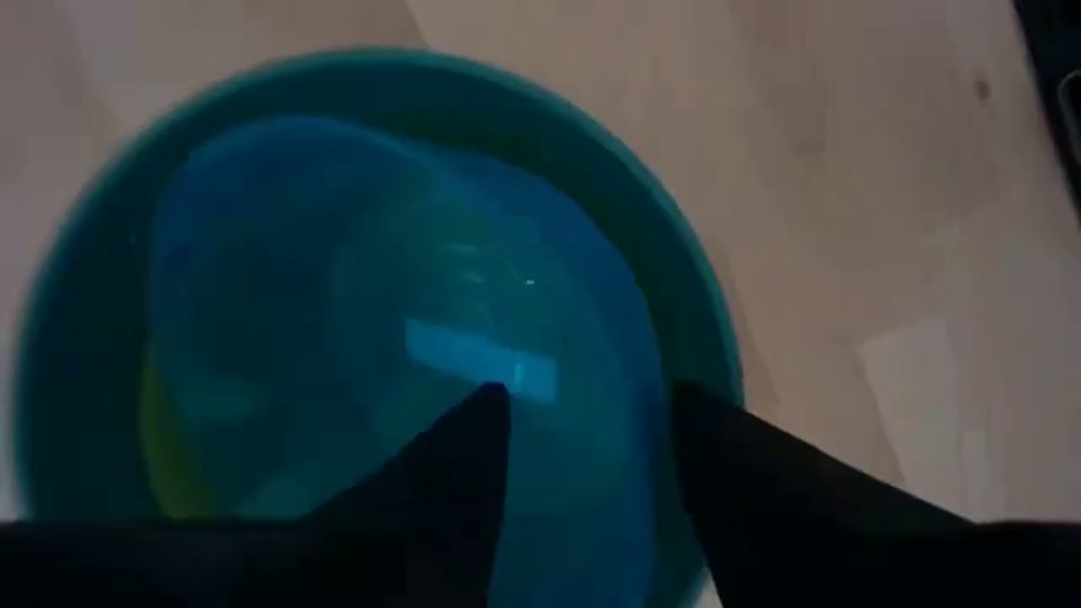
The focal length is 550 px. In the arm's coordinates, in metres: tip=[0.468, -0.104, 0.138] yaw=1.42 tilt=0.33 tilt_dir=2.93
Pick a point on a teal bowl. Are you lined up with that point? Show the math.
Teal bowl: pixel (70, 450)
Where the gripper would land: (563, 349)
Gap right in the image ≈ -0.113 m
Gap up in the image ≈ -0.011 m
Image right, in the arm's axes = (cos(yaw), sin(yaw)) = (cos(1.42), sin(1.42)) = (0.150, 0.989)
Image up, in the arm's axes = (-sin(yaw), cos(yaw)) = (-0.989, 0.150)
Move = gap right × image right + gap up × image up = -0.113 × (0.150, 0.989) + (-0.011) × (-0.989, 0.150) = (-0.006, -0.113) m
Goal = tip + move = (0.468, -0.104) + (-0.006, -0.113) = (0.462, -0.217) m
Distance to move = √((-0.006)² + (-0.113)²) = 0.113 m
Lined up (within 0.02 m)? 0.113 ≥ 0.02, so no
